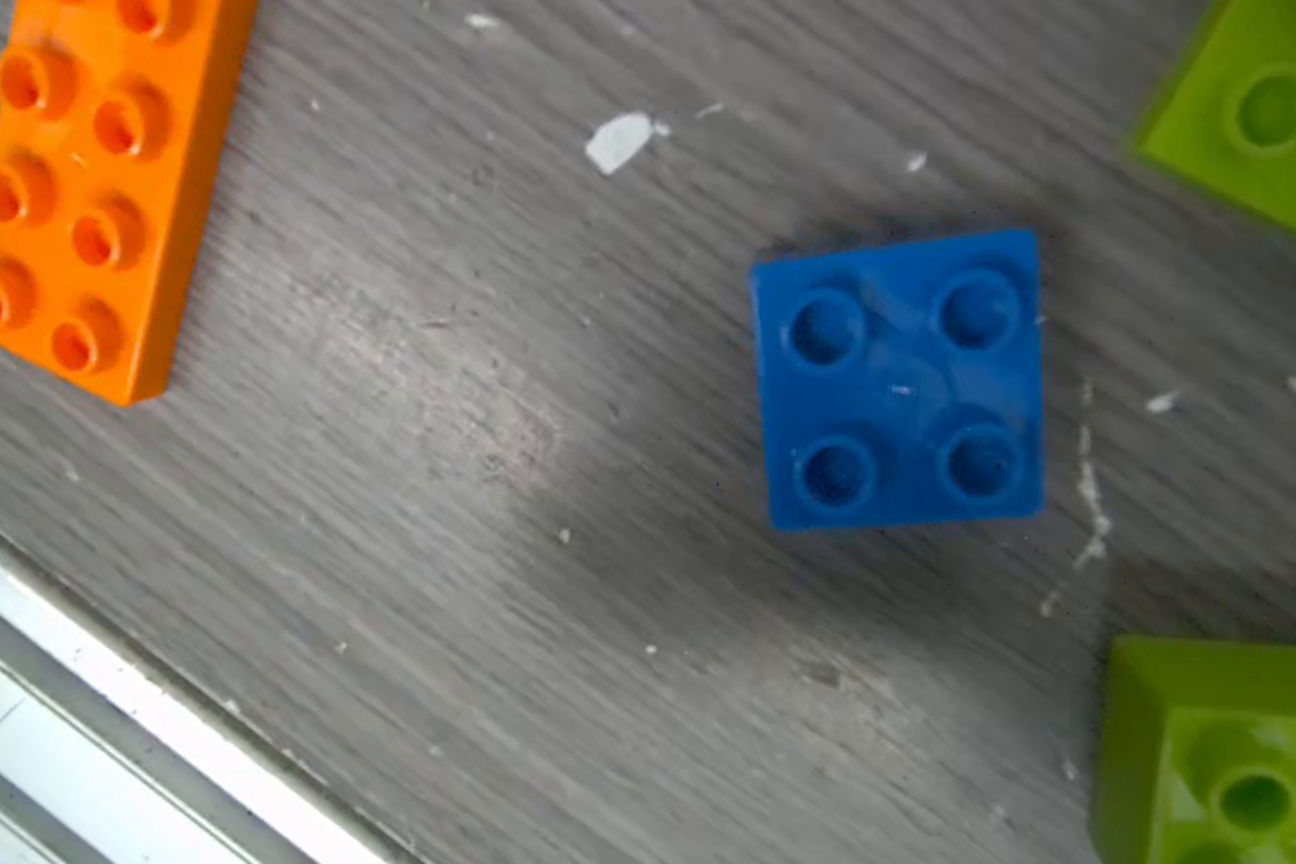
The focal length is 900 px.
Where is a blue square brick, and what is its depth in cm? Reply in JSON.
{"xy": [896, 377], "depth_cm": 10.4}
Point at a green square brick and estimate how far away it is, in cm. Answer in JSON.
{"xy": [1288, 801], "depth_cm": 10.0}
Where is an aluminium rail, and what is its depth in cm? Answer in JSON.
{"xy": [113, 662], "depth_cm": 16.3}
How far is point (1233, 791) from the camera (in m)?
0.104
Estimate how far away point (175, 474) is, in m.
0.152
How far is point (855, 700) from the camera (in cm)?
13.3
